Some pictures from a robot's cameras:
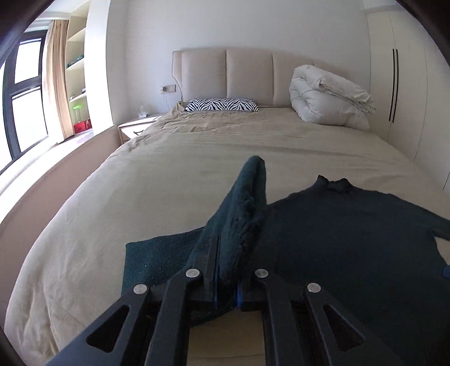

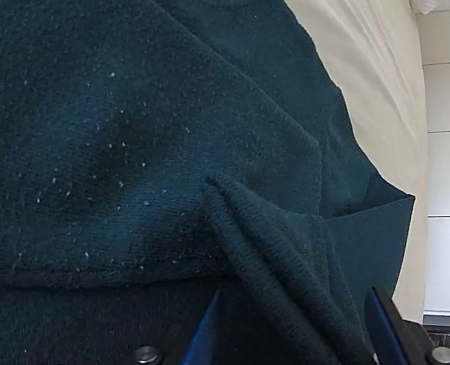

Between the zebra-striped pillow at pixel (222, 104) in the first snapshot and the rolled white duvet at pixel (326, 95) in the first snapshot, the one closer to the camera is the rolled white duvet.
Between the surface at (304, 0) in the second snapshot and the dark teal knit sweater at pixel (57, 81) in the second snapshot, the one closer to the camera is the dark teal knit sweater at pixel (57, 81) in the second snapshot.
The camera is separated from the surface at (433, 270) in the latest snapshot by 51 in.
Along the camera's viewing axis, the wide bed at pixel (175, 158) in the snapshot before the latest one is 19 in out.
